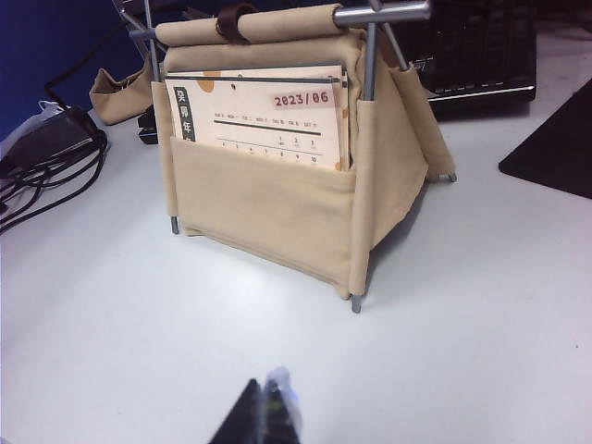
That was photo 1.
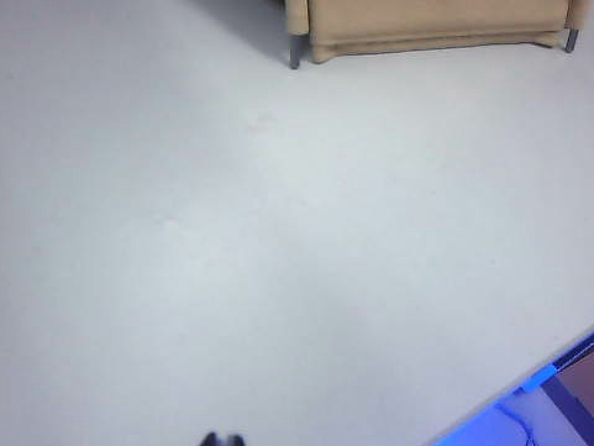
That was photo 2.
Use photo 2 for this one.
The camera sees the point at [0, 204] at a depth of 0.20 metres.
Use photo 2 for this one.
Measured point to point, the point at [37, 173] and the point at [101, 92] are 0.05 metres apart.
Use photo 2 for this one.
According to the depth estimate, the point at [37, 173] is 0.21 metres from the camera.
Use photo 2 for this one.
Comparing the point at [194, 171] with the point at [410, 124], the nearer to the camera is the point at [194, 171].
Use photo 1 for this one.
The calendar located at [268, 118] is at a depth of 0.25 metres.
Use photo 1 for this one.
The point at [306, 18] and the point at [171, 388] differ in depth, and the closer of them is the point at [306, 18].
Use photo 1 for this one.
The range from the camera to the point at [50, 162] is 0.58 metres.
